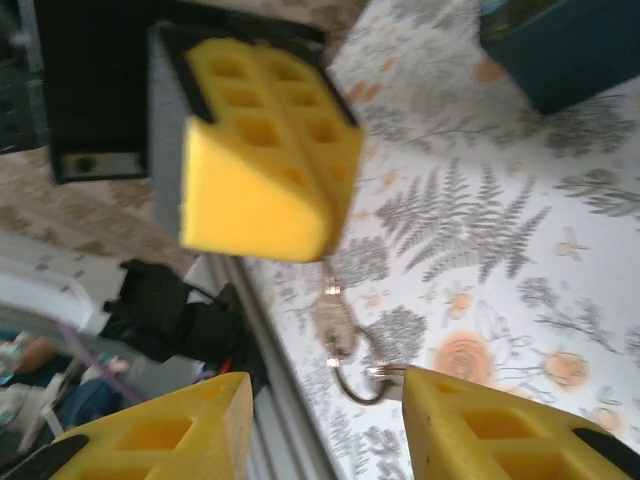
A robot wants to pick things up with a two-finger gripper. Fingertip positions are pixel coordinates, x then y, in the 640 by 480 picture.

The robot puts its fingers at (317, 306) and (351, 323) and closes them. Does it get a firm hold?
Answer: No

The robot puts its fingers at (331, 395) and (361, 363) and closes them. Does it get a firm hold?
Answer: Yes

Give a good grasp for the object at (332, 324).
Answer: [[321, 392], [376, 311]]

